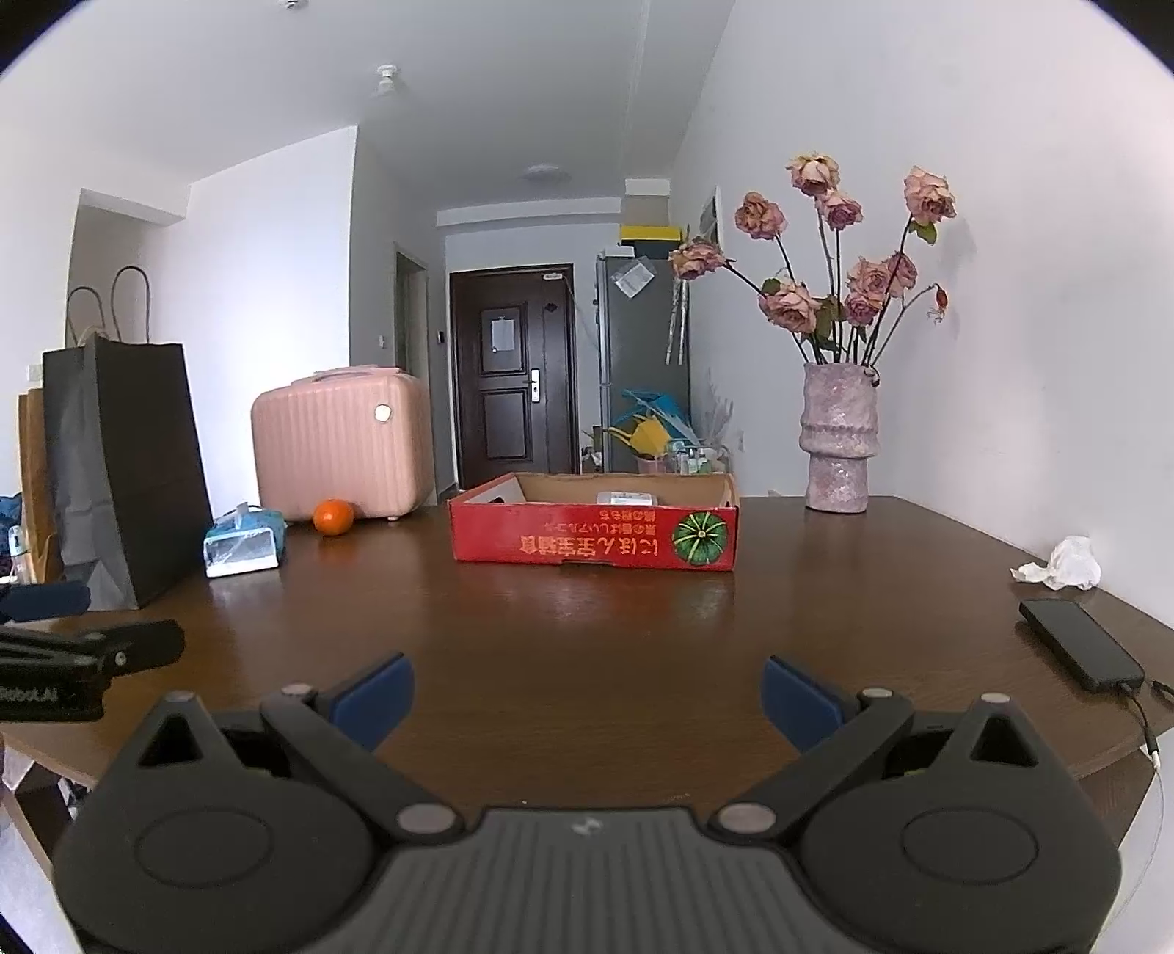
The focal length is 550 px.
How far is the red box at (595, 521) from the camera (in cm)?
62.3
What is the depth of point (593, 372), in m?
5.03
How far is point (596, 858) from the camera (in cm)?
4.9
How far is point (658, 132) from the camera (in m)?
2.76
